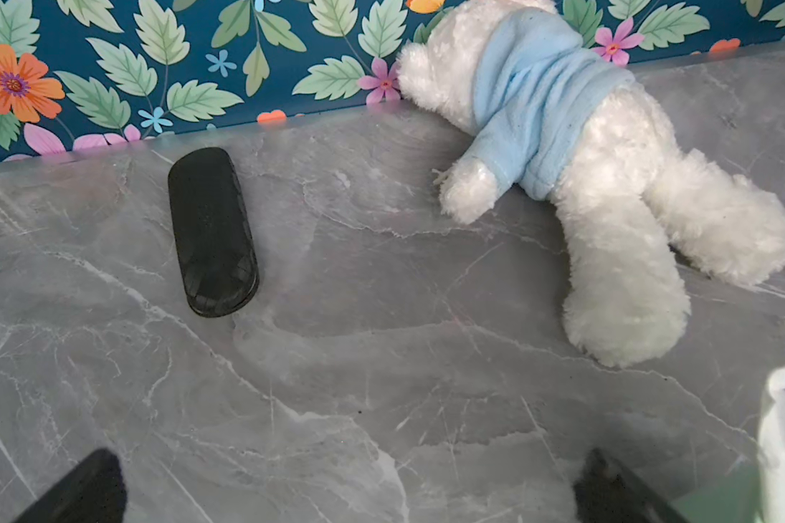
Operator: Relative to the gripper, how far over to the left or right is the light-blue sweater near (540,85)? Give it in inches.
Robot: About 5.2 in right.
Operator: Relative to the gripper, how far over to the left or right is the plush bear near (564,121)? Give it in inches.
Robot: About 5.7 in right.
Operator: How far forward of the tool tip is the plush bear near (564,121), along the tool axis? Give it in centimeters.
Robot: That'd be 26.2 cm.
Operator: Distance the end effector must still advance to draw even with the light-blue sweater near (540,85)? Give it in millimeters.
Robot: 285 mm ahead.
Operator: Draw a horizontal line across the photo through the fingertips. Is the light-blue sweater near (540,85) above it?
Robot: Yes.
